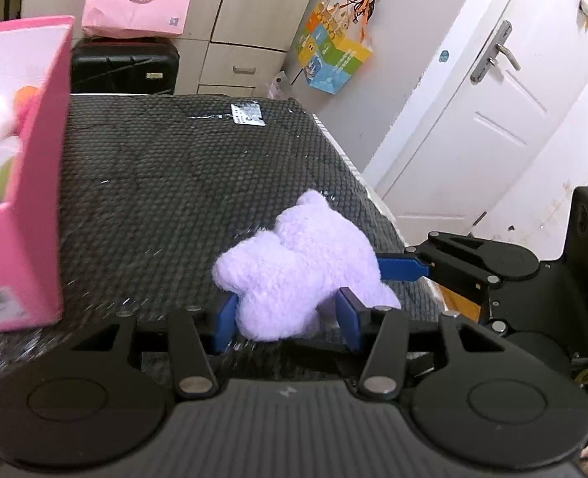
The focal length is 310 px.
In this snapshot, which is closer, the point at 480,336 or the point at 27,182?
the point at 480,336

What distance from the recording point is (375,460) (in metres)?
0.040

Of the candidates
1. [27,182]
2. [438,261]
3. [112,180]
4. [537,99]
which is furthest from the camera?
[537,99]

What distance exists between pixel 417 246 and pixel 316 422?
0.175 meters

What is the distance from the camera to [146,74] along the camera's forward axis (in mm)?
731

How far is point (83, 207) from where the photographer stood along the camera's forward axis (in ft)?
0.703

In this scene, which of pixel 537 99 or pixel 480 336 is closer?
pixel 480 336

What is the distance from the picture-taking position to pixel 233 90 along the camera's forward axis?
118.1 centimetres

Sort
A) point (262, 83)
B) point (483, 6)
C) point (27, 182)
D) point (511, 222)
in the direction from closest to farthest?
point (27, 182), point (483, 6), point (262, 83), point (511, 222)

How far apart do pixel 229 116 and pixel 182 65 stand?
2.755 ft

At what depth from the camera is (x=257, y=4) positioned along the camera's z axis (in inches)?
35.33

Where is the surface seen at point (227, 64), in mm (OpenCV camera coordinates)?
(-254, -674, 1065)

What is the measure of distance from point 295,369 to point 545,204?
5.069 feet

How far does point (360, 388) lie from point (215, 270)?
10.5 centimetres

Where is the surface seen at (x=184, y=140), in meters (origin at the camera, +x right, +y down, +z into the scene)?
(-0.119, -0.105, 0.314)

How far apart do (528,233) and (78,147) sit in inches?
66.67

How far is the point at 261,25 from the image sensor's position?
3.210 ft

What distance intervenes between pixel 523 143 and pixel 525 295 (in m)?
1.306

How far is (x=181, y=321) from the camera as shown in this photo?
3.82 inches

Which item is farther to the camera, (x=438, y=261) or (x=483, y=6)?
(x=483, y=6)

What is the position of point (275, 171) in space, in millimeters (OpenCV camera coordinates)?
(-20, -72, 329)

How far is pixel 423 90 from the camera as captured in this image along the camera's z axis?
70.1 cm

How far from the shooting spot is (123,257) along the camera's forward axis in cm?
20.6
